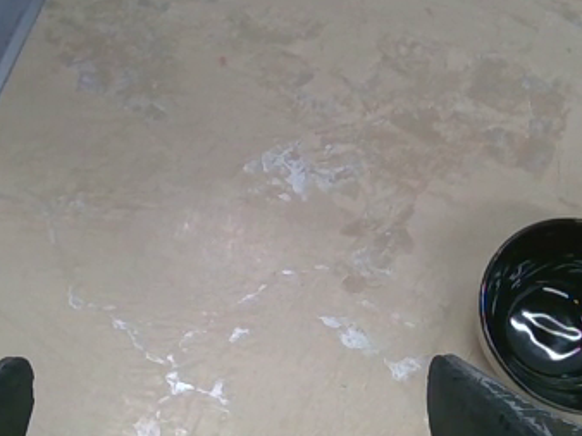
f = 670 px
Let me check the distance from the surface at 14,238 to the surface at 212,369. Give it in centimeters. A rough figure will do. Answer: approx. 16 cm
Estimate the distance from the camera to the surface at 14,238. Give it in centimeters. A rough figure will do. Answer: approx. 44 cm
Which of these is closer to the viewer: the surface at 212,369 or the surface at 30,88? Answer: the surface at 212,369
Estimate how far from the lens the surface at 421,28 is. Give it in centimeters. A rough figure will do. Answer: approx. 51 cm
